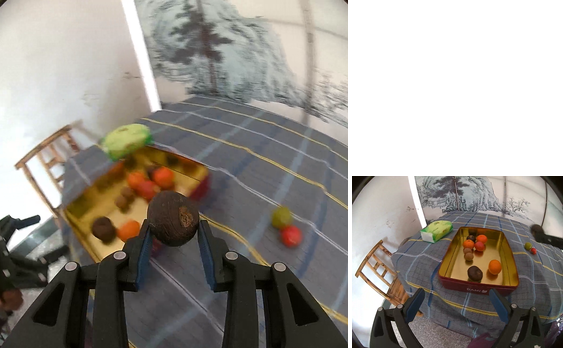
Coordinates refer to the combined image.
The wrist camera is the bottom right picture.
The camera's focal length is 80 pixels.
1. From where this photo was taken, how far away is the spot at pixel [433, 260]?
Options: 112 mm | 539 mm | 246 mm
246 mm
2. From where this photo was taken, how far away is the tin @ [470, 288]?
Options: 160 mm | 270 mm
160 mm
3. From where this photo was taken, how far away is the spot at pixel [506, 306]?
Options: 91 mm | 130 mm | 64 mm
64 mm
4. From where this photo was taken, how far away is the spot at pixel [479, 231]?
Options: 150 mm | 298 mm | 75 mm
298 mm
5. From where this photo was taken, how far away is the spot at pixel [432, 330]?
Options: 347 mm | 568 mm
568 mm
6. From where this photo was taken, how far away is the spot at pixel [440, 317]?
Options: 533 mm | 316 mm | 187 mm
187 mm
